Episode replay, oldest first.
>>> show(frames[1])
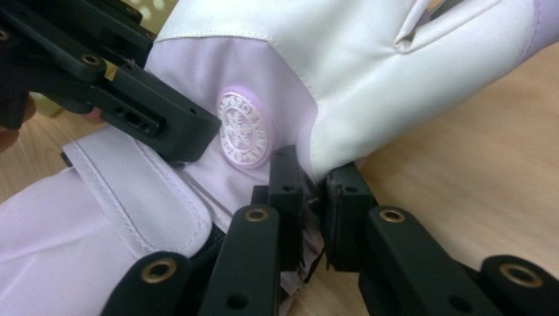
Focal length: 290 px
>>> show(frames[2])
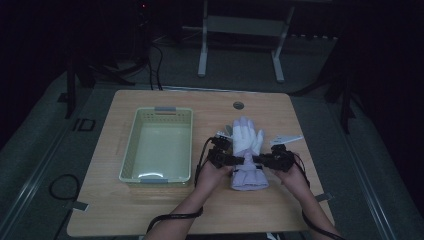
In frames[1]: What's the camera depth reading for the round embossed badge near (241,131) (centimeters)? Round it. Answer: Roughly 10 centimeters.
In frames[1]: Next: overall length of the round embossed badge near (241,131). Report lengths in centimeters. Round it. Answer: Roughly 3 centimeters.
